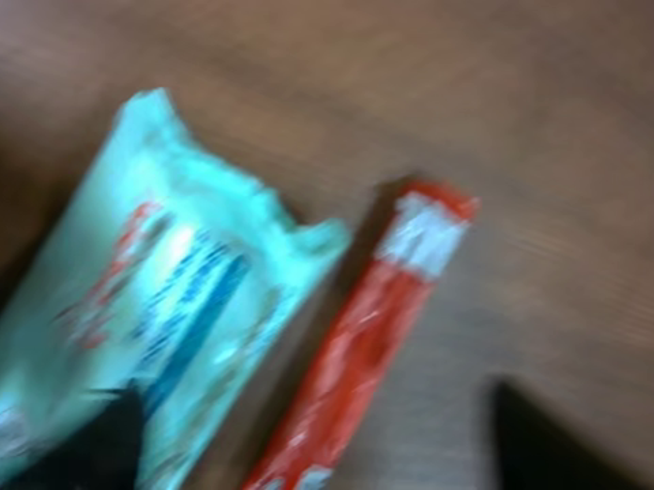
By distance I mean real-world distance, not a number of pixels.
how far between the point at (459, 252) and the point at (113, 159)
Roughly is fine. 5 in
Estimate the real-world distance between the point at (11, 61) and the point at (491, 94). Roughly is fine. 6 in
Please report the distance between the lens and the point at (113, 159). Roughly is fine. 5 in
From this vantage point, how far off is the point at (339, 172)? Roughly is fine. 6 in
Work out how far the point at (104, 124) is from the camera's viewpoint. Roughly is fine. 5 in
What depth would a depth sensor at the camera report for the point at (491, 94)? Roughly is fine. 7 in
Let me know the depth of the point at (371, 174). Roughly is fine. 6 in
